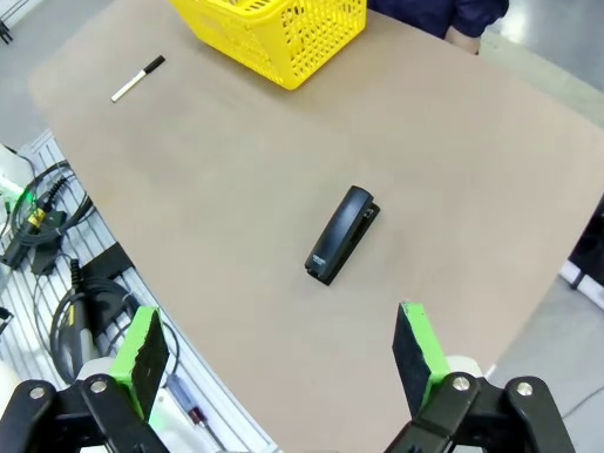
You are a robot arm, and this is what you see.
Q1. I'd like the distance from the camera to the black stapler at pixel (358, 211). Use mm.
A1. 483 millimeters

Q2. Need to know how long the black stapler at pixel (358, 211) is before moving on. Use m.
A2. 0.117 meters

